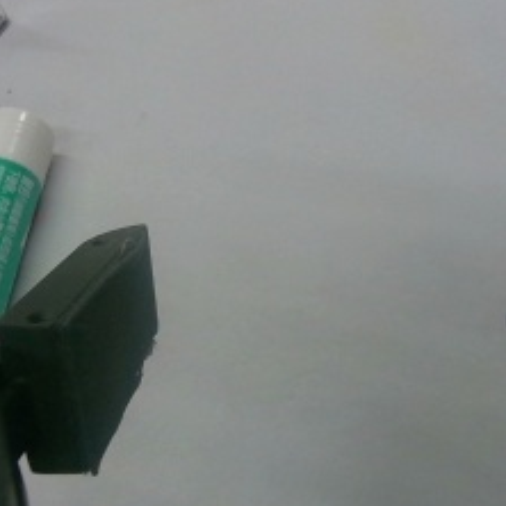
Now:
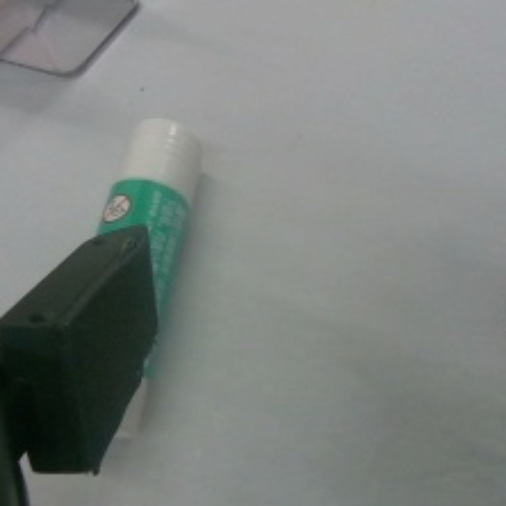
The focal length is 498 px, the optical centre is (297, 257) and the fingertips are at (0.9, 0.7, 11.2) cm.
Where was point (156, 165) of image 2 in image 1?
[5, 145]
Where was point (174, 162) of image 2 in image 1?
[22, 143]
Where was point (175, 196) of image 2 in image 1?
[21, 169]
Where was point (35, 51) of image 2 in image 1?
out of view
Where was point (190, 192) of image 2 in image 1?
[39, 168]
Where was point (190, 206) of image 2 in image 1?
[40, 179]
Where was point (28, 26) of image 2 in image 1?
out of view
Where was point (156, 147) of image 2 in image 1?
[6, 131]
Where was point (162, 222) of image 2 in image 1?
[7, 189]
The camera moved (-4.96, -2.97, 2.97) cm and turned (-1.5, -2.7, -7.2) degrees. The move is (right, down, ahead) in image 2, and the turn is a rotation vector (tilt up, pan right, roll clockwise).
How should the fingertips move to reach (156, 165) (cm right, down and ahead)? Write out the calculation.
Match in image 1: (5, 145)
Lens distortion: small
Corrected for the turn = (5, 145) rotated by (1.5, 2.7, 7.2) degrees = (50, 101)
Shift in x = 50 - 156 = -106 px
Pixels from centre = 50 - 297 = -247 px
Depth = (focal length × move right - pixels from centre × move ahead) / shift = (498 × (-4.96) - (-247) × 2.97) / (-106) = (-2470.08 - (-733.59)) / (-106) = -1736.49 / (-106) = 16.4 cm
Right of the camera = (x - centre x) × depth / focal length = (156 - 297) × 16.4 / 498 = -4.6 cm
Down from the camera = (y - centre y) × depth / focal length = (165 - 257) × 16.4 / 498 = -3.0 cm
Offset = (right, down, depth) - fingertips = (-4.6, -3.0, 16.4) - (0.9, 0.7, 11.2) = (-5.5, -3.7, 5.2) cm
Between the fingers? no
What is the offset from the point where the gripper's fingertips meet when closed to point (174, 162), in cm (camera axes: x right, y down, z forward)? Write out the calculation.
Match in image 1: (22, 143)
Lens distortion: small
Corrected for the turn = (22, 143) rotated by (1.5, 2.7, 7.2) degrees = (67, 100)
Shift in x = 67 - 174 = -107 px
Pixels from centre = 67 - 297 = -230 px
Depth = (focal length × move right - pixels from centre × move ahead) / shift = (498 × (-4.96) - (-230) × 2.97) / (-107) = (-2470.08 - (-683.1)) / (-107) = -1786.98 / (-107) = 16.7 cm
Right of the camera = (x - centre x) × depth / focal length = (174 - 297) × 16.7 / 498 = -4.1 cm
Down from the camera = (y - centre y) × depth / focal length = (162 - 257) × 16.7 / 498 = -3.2 cm
Offset = (right, down, depth) - fingertips = (-4.1, -3.2, 16.7) - (0.9, 0.7, 11.2) = (-5.0, -3.9, 5.5) cm
Between the fingers? no
